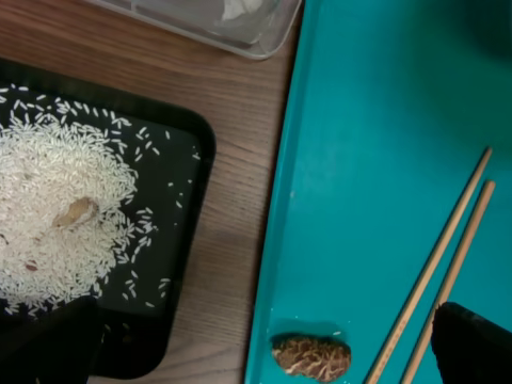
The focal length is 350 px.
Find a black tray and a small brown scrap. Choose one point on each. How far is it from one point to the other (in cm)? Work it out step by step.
Black tray: pixel (138, 323), depth ≈ 26.5 cm
Small brown scrap: pixel (312, 356), depth ≈ 26.2 cm
Gap across the image ≈ 13.5 cm
Depth gap = 26.5 - 26.2 = 0.3 cm
Straight-line distance = sqrt(gap across the image^2 + depth gap^2) = sqrt(13.5^2 + 0.3^2) = 13.5 cm
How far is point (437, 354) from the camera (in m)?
0.094
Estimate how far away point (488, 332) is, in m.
0.075
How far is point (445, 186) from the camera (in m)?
0.303
